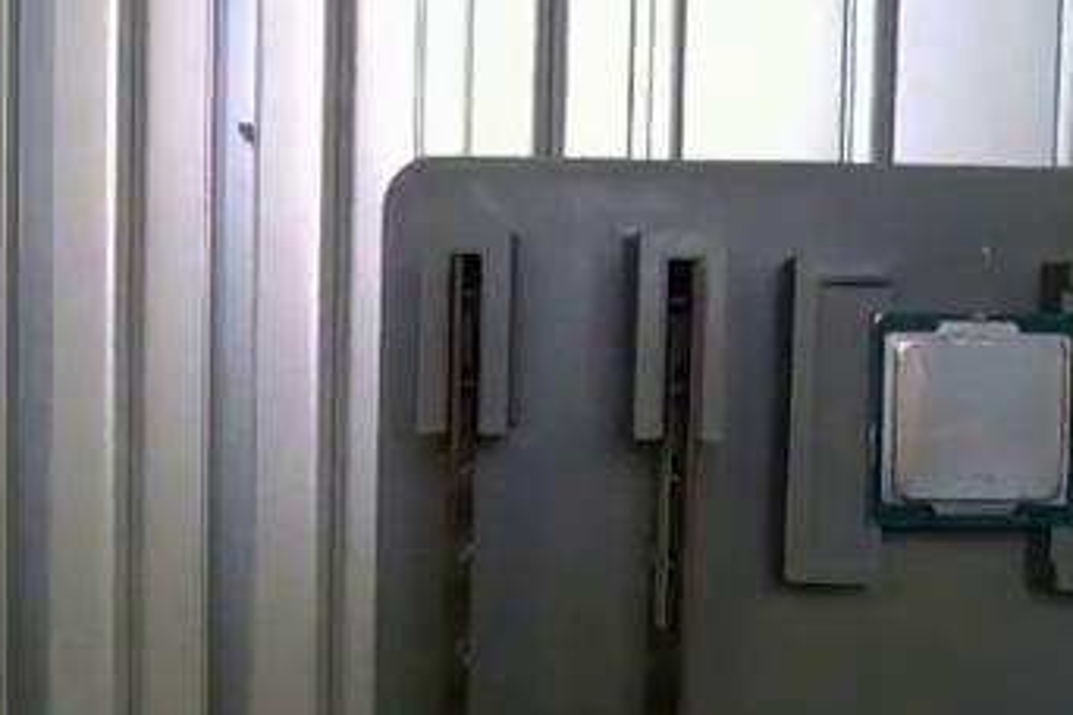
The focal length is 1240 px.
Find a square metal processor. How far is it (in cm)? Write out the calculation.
Position in the image: (974, 428)
Edge pixels: (977, 318), (977, 525)
Apparent span = 525 − 318 = 207 px
Physical span ≈ 3.6 cm
Depth = focal length × physical span ÷ apparent span = 1240 × 3.6 ÷ 207 = 21.6 cm
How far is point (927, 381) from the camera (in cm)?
21.3
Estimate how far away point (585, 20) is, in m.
0.230
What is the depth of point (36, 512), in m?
0.240
